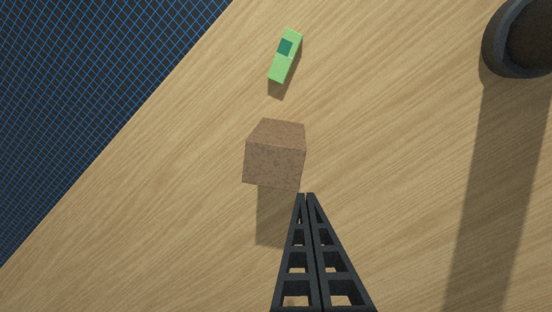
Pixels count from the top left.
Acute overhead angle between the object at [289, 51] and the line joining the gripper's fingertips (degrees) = 65
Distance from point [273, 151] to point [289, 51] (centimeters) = 12.8
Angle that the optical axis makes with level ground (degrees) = 69
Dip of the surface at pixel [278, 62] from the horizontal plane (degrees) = 0
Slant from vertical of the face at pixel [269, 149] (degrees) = 90
